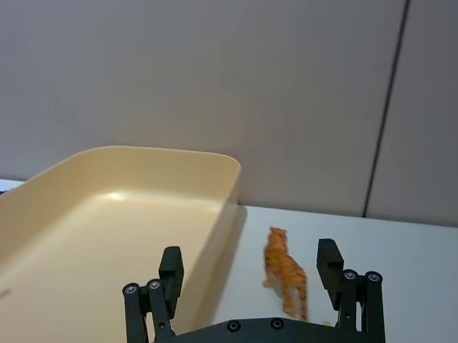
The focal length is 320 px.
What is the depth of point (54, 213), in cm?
42.4
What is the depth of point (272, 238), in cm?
33.9
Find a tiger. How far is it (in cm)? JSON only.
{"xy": [281, 269], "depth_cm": 30.1}
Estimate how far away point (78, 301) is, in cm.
33.2
